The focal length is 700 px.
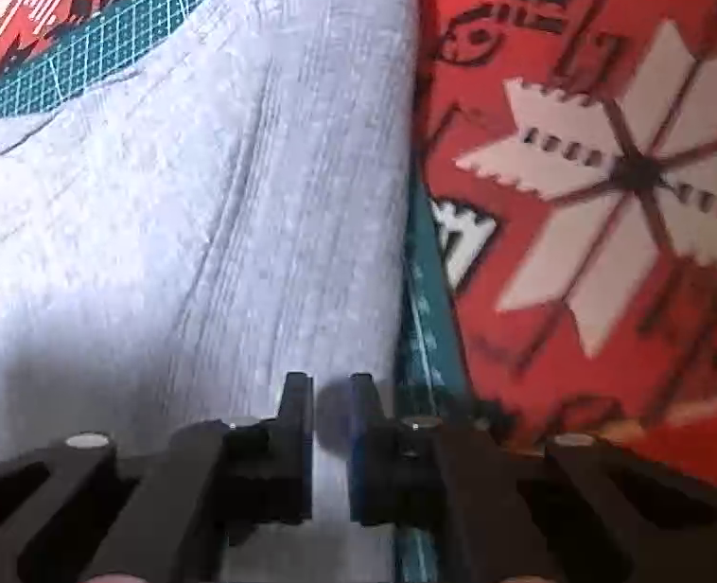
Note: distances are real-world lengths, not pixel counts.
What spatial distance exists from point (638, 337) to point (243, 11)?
15.7 centimetres

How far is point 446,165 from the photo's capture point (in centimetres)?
20.1

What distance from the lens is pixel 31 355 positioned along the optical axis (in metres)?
0.228

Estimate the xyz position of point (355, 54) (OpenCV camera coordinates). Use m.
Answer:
(-0.001, -0.069, 0.197)

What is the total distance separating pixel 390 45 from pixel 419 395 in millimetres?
100

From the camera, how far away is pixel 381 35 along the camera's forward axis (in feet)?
0.645

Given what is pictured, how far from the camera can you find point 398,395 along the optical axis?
0.188 m

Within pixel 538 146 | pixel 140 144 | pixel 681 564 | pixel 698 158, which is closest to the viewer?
pixel 681 564

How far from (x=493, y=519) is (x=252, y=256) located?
0.441 feet

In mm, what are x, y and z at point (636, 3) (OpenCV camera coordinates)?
(83, -83, 184)

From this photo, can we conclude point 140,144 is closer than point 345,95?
No

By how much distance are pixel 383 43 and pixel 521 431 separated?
116mm

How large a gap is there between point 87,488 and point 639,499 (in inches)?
2.59

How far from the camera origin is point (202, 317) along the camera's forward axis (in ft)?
0.637

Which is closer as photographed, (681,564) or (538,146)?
(681,564)

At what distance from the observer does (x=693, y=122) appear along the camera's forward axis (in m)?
0.169

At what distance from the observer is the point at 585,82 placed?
186 millimetres

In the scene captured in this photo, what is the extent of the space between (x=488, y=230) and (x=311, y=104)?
62 millimetres

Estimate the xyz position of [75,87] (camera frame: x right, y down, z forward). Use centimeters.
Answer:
(-12.9, -9.1, 29.1)

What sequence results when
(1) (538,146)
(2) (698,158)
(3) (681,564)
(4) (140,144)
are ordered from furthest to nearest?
(4) (140,144), (1) (538,146), (2) (698,158), (3) (681,564)

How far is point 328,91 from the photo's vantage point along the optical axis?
0.196 metres

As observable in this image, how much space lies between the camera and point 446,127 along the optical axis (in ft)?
0.667

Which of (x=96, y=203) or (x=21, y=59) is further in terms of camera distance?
(x=21, y=59)
